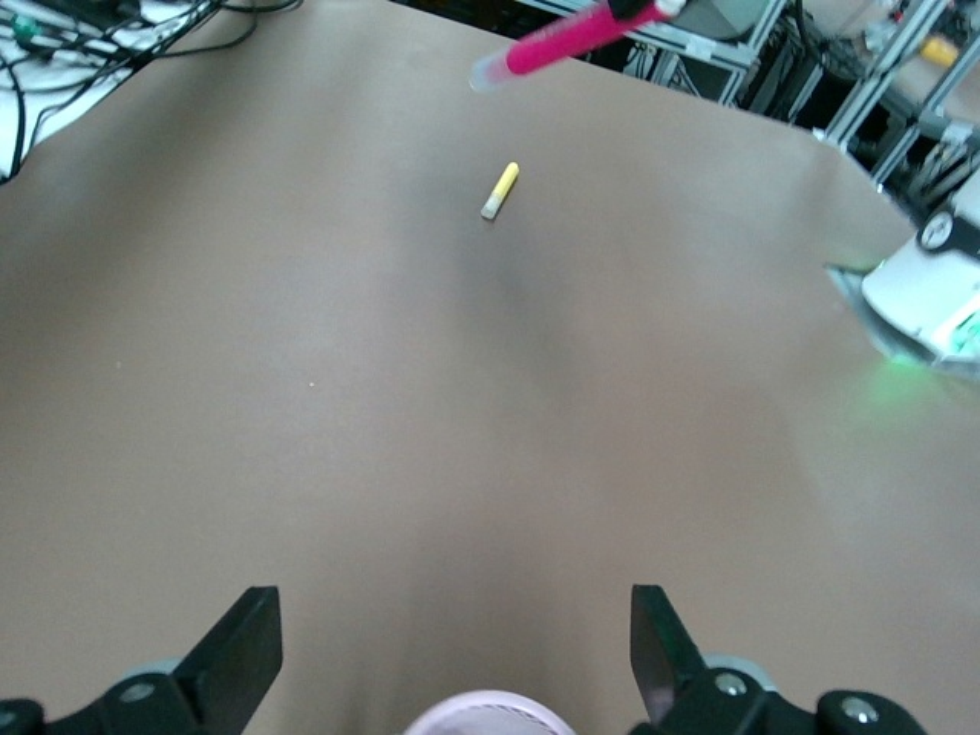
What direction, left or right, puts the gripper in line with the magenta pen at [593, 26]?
right
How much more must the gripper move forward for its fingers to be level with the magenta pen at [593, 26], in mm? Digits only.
290
